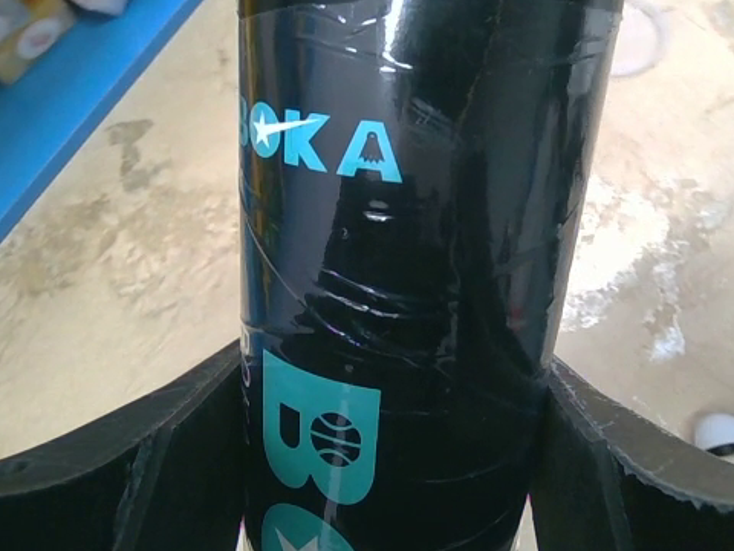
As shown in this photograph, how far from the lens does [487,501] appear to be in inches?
4.03

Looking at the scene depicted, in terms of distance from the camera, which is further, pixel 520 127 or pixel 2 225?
pixel 2 225

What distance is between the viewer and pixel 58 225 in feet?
1.32

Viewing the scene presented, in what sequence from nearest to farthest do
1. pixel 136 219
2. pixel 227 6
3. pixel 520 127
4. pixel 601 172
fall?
pixel 520 127 < pixel 601 172 < pixel 136 219 < pixel 227 6

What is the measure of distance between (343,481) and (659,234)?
296 millimetres

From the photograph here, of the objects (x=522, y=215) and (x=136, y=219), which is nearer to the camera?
(x=522, y=215)

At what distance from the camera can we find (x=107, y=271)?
0.39 m

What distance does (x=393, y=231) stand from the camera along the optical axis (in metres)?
0.09

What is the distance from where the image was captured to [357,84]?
8.1 centimetres

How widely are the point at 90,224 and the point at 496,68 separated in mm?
375

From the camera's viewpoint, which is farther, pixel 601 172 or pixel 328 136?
pixel 601 172

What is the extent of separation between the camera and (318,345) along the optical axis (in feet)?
0.31

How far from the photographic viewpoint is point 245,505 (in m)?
0.12

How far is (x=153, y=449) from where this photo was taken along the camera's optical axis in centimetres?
8.7

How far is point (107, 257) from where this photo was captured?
0.39m

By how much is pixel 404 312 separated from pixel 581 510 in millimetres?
40

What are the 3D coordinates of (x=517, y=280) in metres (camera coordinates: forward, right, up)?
(0.090, 0.023, -0.001)

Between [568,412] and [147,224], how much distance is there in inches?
13.63

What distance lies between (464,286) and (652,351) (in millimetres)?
269

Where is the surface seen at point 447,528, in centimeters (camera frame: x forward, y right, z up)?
(10.1, 1.4, -4.3)

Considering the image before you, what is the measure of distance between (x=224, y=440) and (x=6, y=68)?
408mm

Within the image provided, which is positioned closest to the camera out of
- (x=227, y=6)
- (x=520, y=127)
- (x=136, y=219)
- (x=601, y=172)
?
(x=520, y=127)

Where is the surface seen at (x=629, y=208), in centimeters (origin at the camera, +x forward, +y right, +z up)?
(33.9, 15.6, 3.9)
